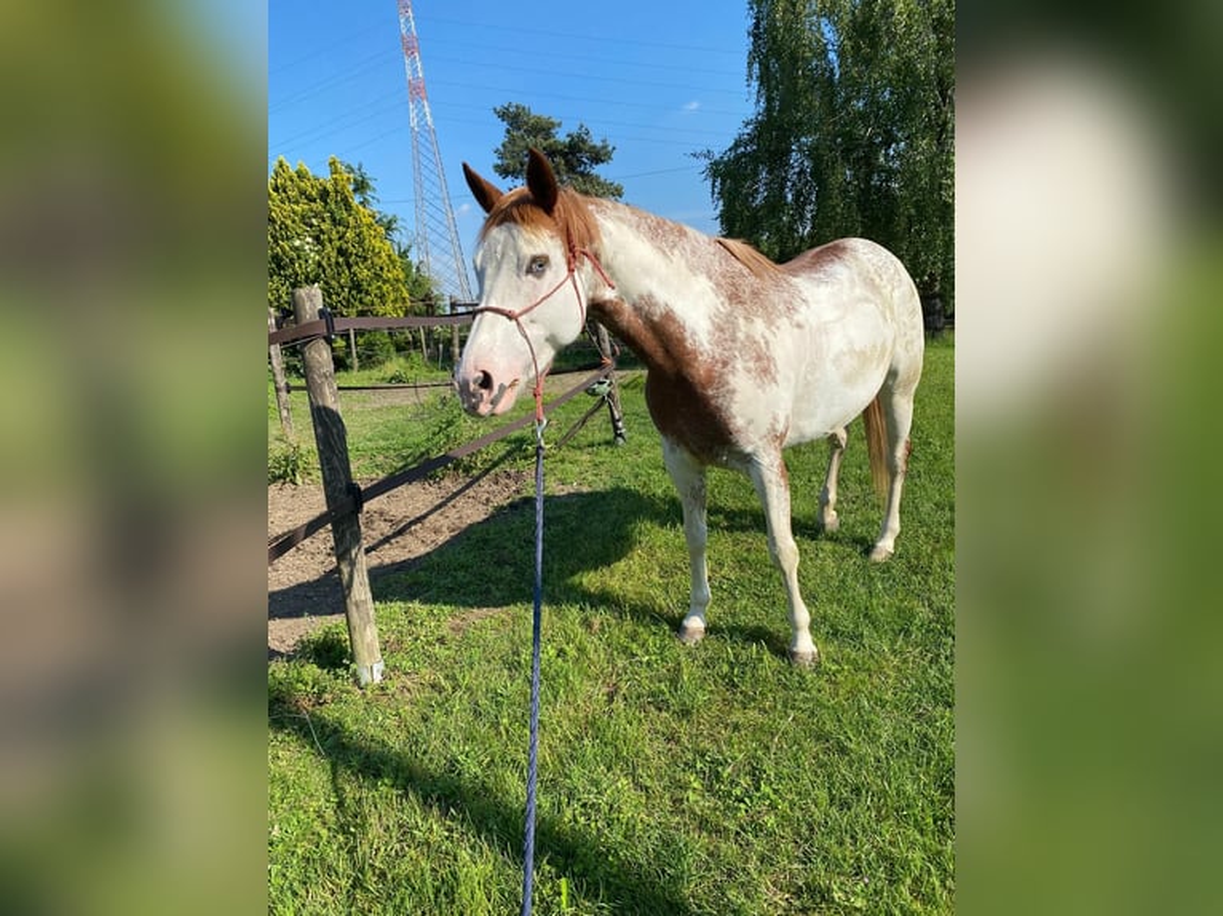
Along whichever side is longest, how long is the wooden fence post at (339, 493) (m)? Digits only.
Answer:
1.32
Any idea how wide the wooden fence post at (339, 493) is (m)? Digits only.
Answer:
0.10
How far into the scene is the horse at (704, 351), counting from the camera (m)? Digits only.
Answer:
2.24
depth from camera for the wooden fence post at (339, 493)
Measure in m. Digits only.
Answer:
2.44
